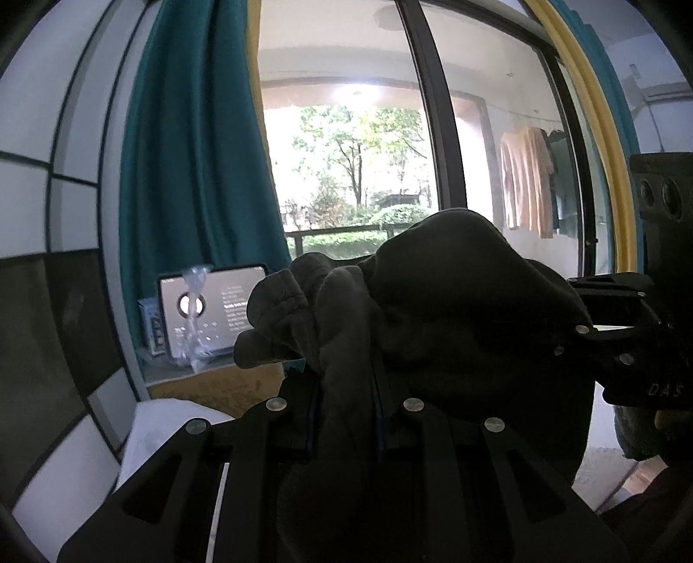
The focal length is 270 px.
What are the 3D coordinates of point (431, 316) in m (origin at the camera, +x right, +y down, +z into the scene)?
(0.041, 0.015, 0.118)

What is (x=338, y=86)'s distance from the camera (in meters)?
1.248

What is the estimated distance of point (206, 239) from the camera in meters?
0.505

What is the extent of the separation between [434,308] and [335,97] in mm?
1586

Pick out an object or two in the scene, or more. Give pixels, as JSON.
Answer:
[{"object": "big window", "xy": [354, 164]}]

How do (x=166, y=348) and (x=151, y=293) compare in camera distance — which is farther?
(x=151, y=293)

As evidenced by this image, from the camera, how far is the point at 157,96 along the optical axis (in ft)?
1.223

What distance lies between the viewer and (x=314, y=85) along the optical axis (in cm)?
125.8

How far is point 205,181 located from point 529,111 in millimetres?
2272

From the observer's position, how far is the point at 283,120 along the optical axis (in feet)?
4.313

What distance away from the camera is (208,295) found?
472 millimetres

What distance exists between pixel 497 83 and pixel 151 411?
2.615m

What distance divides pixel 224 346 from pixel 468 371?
17.39 inches

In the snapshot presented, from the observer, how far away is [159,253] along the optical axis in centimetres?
46.4

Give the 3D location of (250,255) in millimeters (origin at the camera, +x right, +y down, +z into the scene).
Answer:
(-194, -60, 539)

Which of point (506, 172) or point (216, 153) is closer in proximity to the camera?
point (216, 153)

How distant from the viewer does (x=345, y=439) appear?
2.88 inches

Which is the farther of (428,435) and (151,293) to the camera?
(151,293)
